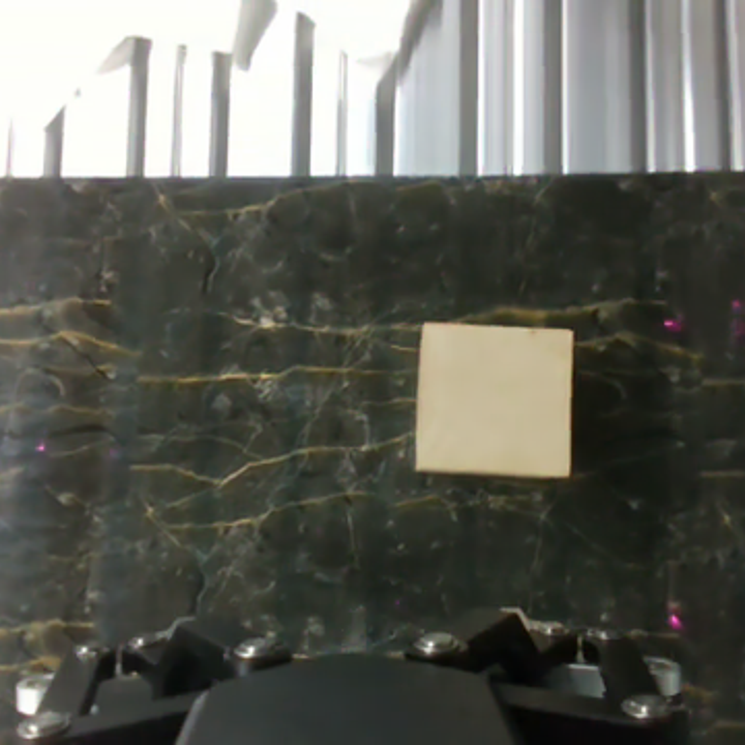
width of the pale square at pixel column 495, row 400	6.1 cm
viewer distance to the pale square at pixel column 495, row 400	36.8 cm
